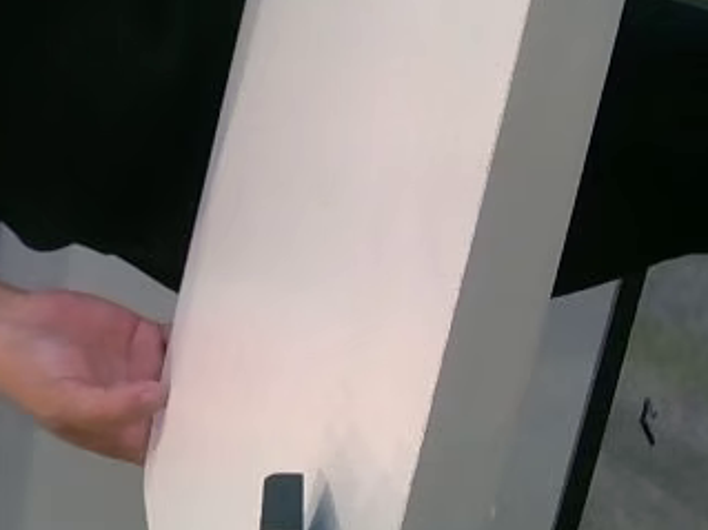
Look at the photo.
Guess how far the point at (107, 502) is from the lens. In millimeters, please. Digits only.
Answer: 1227
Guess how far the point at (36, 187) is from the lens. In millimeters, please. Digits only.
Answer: 561
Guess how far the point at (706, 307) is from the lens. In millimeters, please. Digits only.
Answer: 1245
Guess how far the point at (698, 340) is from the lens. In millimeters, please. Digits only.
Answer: 1246
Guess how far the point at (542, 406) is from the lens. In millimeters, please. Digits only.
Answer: 1427
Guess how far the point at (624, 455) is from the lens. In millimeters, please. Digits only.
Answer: 1350
